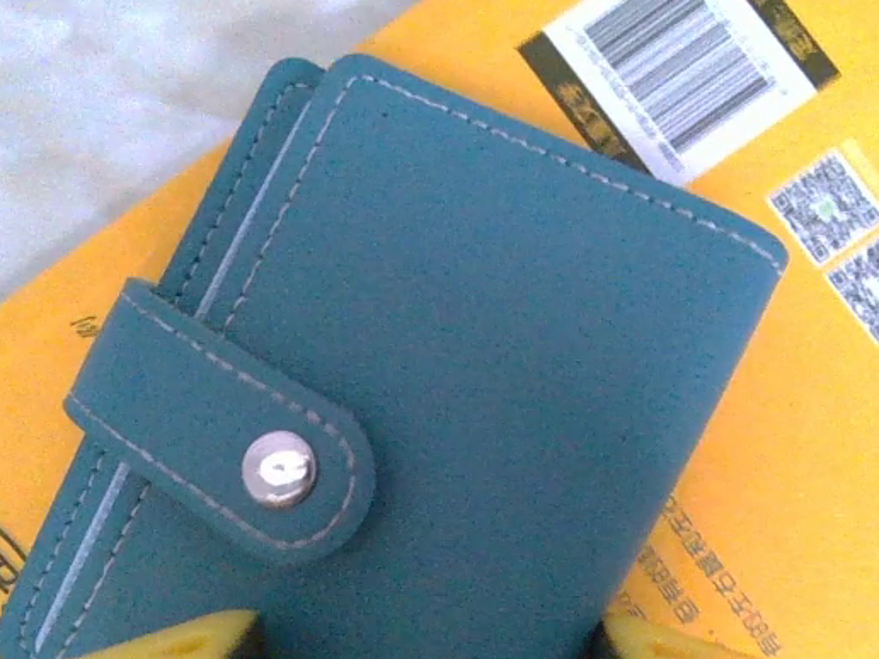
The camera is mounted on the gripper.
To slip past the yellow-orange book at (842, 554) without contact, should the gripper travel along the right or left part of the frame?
left

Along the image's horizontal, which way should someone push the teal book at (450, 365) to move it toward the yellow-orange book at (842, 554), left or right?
right

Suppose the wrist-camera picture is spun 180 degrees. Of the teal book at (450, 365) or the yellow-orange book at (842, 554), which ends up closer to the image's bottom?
the teal book

